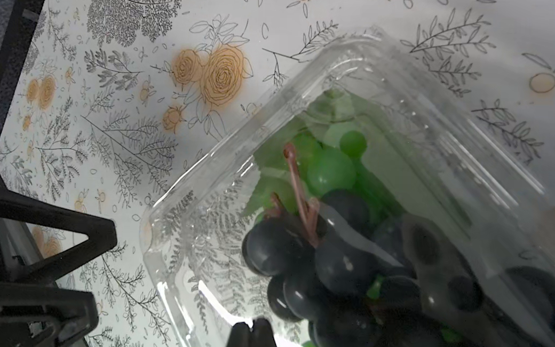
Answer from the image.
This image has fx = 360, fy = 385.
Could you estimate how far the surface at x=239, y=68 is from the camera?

about 0.242 m

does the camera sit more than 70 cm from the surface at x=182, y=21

no

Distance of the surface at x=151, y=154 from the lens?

about 0.286 m

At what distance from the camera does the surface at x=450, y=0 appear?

about 0.175 m

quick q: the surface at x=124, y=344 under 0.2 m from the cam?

no

